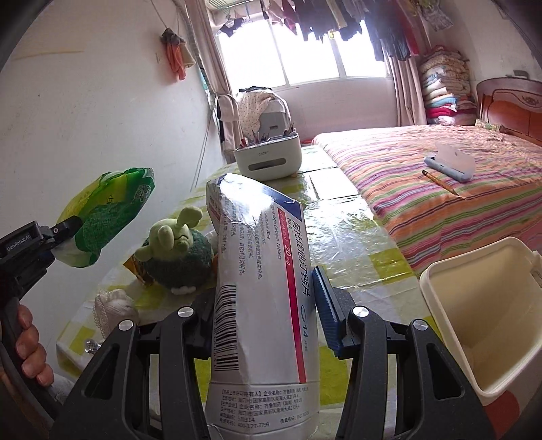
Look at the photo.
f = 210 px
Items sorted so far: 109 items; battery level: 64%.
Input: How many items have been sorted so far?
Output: So far, 109 items have been sorted.
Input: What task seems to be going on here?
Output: A gripper seems to be holding up a shiny printed package above a table.
Input: Less than 200 mm between the lens and the long white medicine box at column 261, row 271? (yes/no)
Output: Yes.
Input: i need the depth for the white organiser at column 268, row 158
Output: 579 mm.
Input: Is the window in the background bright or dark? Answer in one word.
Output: Bright
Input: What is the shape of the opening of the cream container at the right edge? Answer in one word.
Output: Rounded
Input: Camera-to-green bag at column 108, row 216 range?
Output: 143 mm.
Input: Please compare the striped bed at column 440, row 175 and the green plush toy at column 176, row 250 and say which is nearer to the camera.
Output: The green plush toy.
